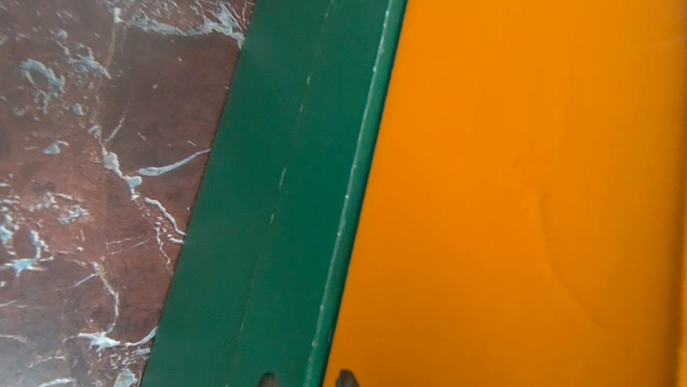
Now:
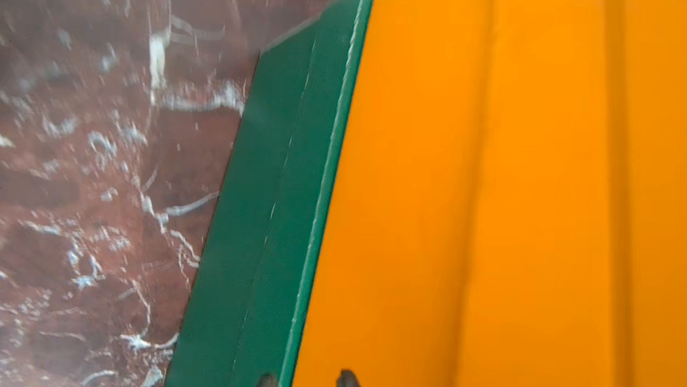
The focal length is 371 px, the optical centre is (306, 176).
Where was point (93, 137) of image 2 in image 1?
[29, 65]
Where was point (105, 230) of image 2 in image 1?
[51, 196]
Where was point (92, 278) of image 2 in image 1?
[34, 260]
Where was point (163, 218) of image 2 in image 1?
[134, 181]
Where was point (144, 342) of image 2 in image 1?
[112, 340]
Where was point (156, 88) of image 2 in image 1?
[122, 1]
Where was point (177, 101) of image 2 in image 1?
[153, 23]
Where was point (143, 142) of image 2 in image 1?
[104, 76]
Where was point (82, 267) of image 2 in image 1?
[19, 246]
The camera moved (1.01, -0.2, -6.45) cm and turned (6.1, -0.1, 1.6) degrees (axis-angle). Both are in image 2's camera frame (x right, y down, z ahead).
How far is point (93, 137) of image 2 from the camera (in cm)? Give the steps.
In image 1: (29, 65)
Lens distortion: small
With the camera's turn undone = (29, 65) rotated by (-6.1, 0.1, -1.6) degrees = (34, 114)
Shift in x = 34 - 93 = -59 px
Pixels from centre = 34 - 306 = -272 px
Depth = (focal length * move right - pixels from centre * move ahead) / shift = (371 * 1.01 - (-272) * (-6.45)) / (-59) = (374.71 - 1754.4) / (-59) = -1379.69 / (-59) = 23.4 cm
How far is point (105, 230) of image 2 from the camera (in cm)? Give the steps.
In image 1: (51, 196)
Lens distortion: small
With the camera's turn undone = (51, 196) rotated by (-6.1, 0.1, -1.6) degrees = (50, 243)
Shift in x = 50 - 105 = -55 px
Pixels from centre = 50 - 306 = -256 px
Depth = (focal length * move right - pixels from centre * move ahead) / shift = (371 * 1.01 - (-256) * (-6.45)) / (-55) = (374.71 - 1651.2) / (-55) = -1276.49 / (-55) = 23.2 cm
